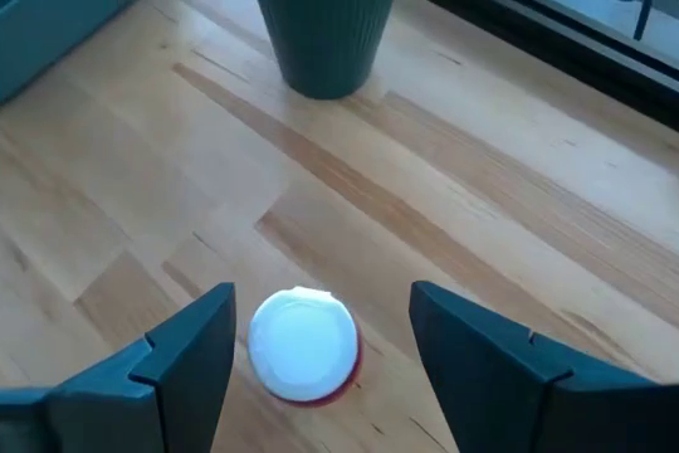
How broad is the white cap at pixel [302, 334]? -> 26 mm
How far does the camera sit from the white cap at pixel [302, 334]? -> 99 mm
